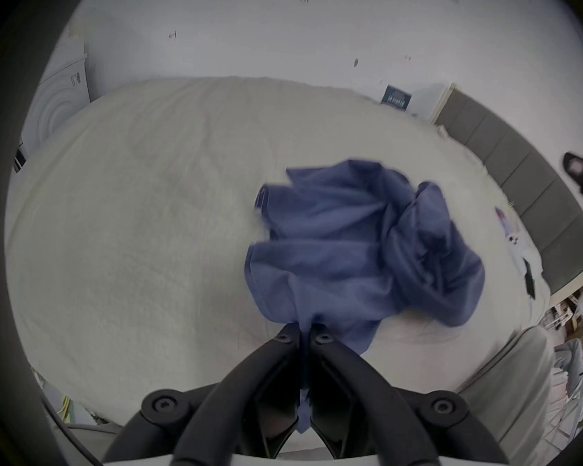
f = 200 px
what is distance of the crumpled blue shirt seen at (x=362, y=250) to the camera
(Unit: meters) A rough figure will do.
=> 0.21
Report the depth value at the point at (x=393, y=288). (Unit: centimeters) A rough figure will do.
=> 19
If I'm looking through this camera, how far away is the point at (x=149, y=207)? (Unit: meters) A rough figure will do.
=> 0.22
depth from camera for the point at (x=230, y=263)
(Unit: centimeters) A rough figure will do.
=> 20
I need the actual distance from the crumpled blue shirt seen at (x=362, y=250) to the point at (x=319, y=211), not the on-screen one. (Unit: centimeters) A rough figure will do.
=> 7
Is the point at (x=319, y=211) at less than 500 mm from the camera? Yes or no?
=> Yes
